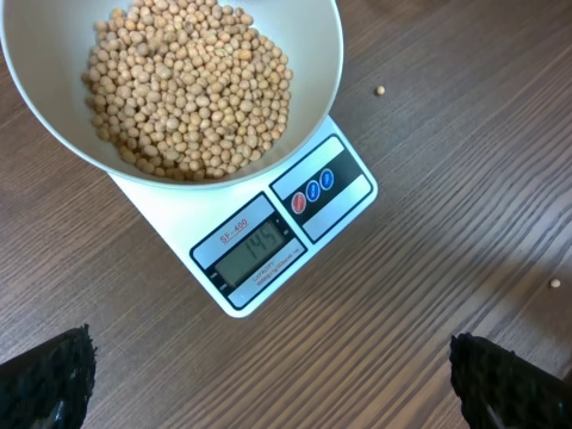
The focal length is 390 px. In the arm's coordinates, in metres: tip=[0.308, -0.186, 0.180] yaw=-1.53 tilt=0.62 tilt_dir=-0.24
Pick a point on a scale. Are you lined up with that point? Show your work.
Scale: pixel (246, 231)
Going straight down, the gripper lands at: (230, 298)
Offset right in the picture ≈ 0.010 m
Offset up in the picture ≈ 0.047 m
Picture right, in the arm's axes = (cos(yaw), sin(yaw)) = (cos(-1.53), sin(-1.53)) = (0.041, -0.999)
Picture up, in the arm's axes = (-sin(yaw), cos(yaw)) = (0.999, 0.041)
Move = offset right × picture right + offset up × picture up = 0.010 × (0.041, -0.999) + 0.047 × (0.999, 0.041) = (0.047, -0.008) m
Goal = tip + move = (0.308, -0.186) + (0.047, -0.008) = (0.355, -0.194) m
Distance to move = √(0.047² + (-0.008)²) = 0.048 m
Lined up (within 0.02 m)? 0.048 ≥ 0.02, so no
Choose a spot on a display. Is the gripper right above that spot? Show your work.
Display: pixel (240, 262)
Going straight down, the gripper lands at: (230, 298)
Offset right in the picture ≈ 0.006 m
Offset up in the picture ≈ 0.026 m
Picture right, in the arm's axes = (cos(yaw), sin(yaw)) = (cos(-1.53), sin(-1.53)) = (0.041, -0.999)
Picture up, in the arm's axes = (-sin(yaw), cos(yaw)) = (0.999, 0.041)
Move = offset right × picture right + offset up × picture up = 0.006 × (0.041, -0.999) + 0.026 × (0.999, 0.041) = (0.026, -0.005) m
Goal = tip + move = (0.308, -0.186) + (0.026, -0.005) = (0.334, -0.191) m
Distance to move = √(0.026² + (-0.005)²) = 0.026 m
Lined up (within 0.02 m)? 0.026 ≥ 0.02, so no
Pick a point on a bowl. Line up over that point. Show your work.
Bowl: pixel (44, 25)
Going straight down, the gripper lands at: (230, 298)
Offset right in the picture ≈ -0.105 m
Offset up in the picture ≈ 0.144 m
Picture right, in the arm's axes = (cos(yaw), sin(yaw)) = (cos(-1.53), sin(-1.53)) = (0.041, -0.999)
Picture up, in the arm's axes = (-sin(yaw), cos(yaw)) = (0.999, 0.041)
Move = offset right × picture right + offset up × picture up = -0.105 × (0.041, -0.999) + 0.144 × (0.999, 0.041) = (0.140, 0.111) m
Goal = tip + move = (0.308, -0.186) + (0.140, 0.111) = (0.448, -0.075) m
Distance to move = √(0.140² + 0.111²) = 0.179 m
Lined up to begin with (within 0.02 m)? 0.179 ≥ 0.02, so no
